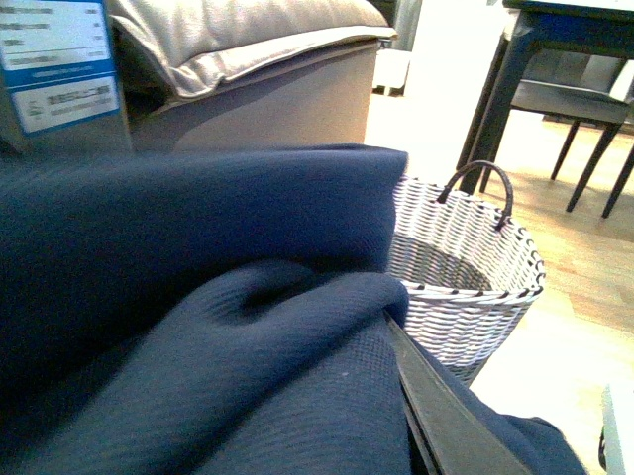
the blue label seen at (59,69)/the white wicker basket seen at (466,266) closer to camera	blue label
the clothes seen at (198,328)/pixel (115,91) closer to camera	clothes seen at (198,328)
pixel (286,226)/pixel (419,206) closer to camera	pixel (286,226)
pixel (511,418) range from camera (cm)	8.5
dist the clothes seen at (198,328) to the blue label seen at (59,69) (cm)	18.2
